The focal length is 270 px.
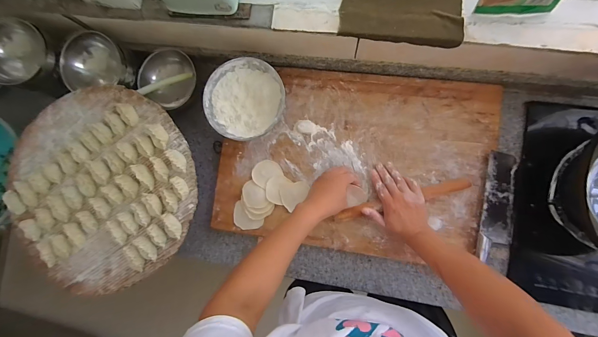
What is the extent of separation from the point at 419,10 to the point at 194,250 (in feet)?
2.261

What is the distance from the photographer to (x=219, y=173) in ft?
2.100

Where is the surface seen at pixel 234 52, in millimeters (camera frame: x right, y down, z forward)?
(-147, -264, 625)

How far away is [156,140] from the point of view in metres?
0.533

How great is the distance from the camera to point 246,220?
61.5 cm

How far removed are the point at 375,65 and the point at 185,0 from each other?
0.385m

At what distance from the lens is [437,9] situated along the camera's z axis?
18.49 inches

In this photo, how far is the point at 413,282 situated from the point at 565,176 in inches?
14.37

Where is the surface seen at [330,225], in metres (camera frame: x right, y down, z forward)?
(0.069, 0.126, 0.603)

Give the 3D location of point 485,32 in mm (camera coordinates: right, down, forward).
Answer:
(313, -228, 461)

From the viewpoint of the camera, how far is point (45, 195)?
591 mm

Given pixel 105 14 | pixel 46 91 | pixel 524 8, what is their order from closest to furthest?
pixel 524 8, pixel 105 14, pixel 46 91

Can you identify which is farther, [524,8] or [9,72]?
[9,72]

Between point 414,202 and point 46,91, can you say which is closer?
point 414,202

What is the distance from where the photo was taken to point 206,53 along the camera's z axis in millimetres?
639

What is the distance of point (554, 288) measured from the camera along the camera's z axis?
552mm

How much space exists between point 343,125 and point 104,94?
50.6cm

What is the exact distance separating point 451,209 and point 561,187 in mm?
210

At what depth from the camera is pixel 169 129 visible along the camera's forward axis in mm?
551

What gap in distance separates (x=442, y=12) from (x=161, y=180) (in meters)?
0.597

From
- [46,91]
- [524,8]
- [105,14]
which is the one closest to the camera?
[524,8]

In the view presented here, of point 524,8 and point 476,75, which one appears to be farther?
point 476,75

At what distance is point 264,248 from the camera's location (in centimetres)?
45.4
